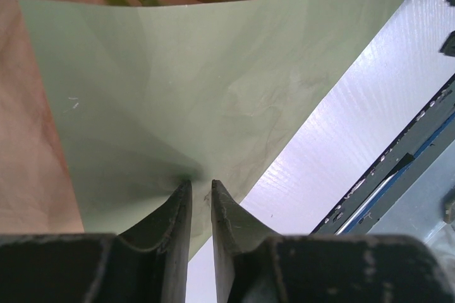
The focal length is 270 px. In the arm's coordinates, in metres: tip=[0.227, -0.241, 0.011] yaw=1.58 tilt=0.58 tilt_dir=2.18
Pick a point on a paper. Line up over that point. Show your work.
Paper: pixel (187, 85)
Going straight down, the gripper lands at: (197, 181)
Gap right in the picture ≈ -0.004 m
Gap up in the picture ≈ 0.056 m
Picture right, in the arm's axes = (cos(yaw), sin(yaw)) = (cos(1.58), sin(1.58)) = (-0.009, 1.000)
Picture up, in the arm's axes = (-sin(yaw), cos(yaw)) = (-1.000, -0.009)
Move = gap right * picture right + gap up * picture up = -0.004 * (-0.009, 1.000) + 0.056 * (-1.000, -0.009) = (-0.056, -0.005) m
Goal = tip + move = (0.227, -0.241) + (-0.056, -0.005) = (0.171, -0.246) m
Length of the move = sqrt((-0.056)^2 + (-0.005)^2) = 0.056 m
Lined up before moving (within 0.02 m)? 0.056 >= 0.02, so no
